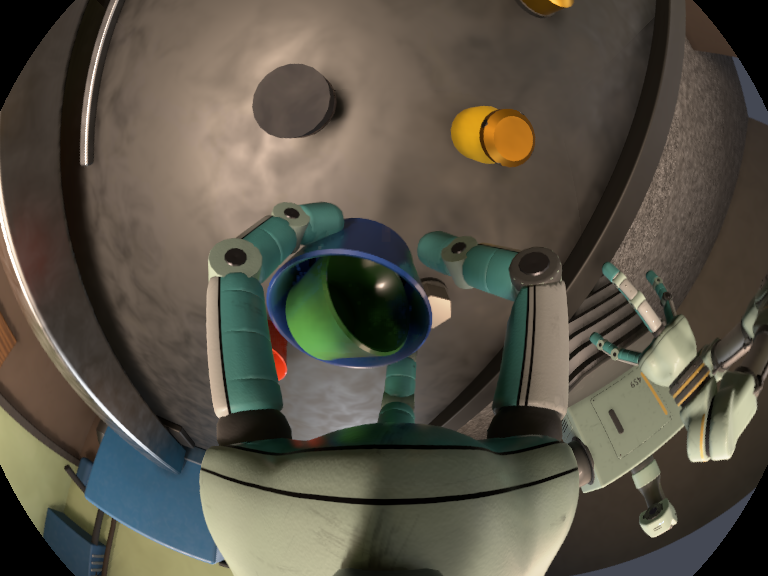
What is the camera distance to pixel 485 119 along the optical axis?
0.150 meters

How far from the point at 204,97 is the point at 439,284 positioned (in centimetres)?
34.4

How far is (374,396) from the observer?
457mm

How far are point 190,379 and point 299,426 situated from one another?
11.05 inches

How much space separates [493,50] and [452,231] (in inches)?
8.23

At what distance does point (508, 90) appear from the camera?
0.181 metres

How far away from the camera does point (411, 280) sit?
99 mm

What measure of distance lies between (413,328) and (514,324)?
0.241 feet

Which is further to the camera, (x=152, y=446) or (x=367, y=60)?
(x=152, y=446)

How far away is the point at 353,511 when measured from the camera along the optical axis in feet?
0.063

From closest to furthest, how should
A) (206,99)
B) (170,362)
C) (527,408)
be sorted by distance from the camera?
(527,408) → (206,99) → (170,362)

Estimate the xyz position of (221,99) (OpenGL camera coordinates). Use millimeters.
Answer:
(-161, 187, -166)

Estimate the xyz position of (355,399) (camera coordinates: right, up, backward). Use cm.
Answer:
(-5.5, -21.6, -46.0)

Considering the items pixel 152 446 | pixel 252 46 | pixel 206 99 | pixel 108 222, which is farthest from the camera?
pixel 152 446

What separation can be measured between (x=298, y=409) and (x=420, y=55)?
608mm

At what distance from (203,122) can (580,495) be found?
5.443 metres

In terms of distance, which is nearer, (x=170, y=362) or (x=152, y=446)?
(x=170, y=362)

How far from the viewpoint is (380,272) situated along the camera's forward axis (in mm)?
144

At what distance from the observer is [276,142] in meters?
0.204

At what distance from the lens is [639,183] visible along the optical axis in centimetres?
19.7

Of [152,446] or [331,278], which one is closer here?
[331,278]

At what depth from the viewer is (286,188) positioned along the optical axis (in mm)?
232

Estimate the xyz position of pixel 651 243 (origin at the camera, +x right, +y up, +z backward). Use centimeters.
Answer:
(216.1, 36.0, -121.5)
